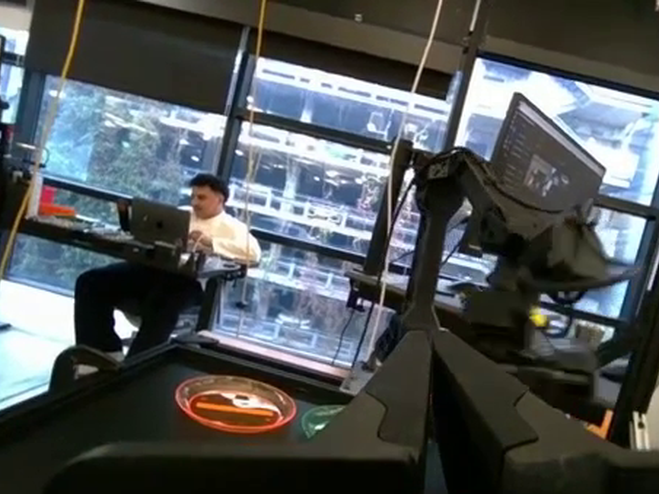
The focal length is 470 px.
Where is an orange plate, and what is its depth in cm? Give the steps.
Location: (236, 405)
Endpoints: (175, 398), (295, 411)
Apparent size = sqrt((295 - 175)**2 + (411 - 398)**2) = 121 px
True size ~ 15.8 cm
Depth = focal length * true size / apparent size = 470 * 15.8 / 121 = 61.4 cm
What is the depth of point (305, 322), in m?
3.156
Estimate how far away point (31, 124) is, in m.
2.888
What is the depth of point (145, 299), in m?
2.229
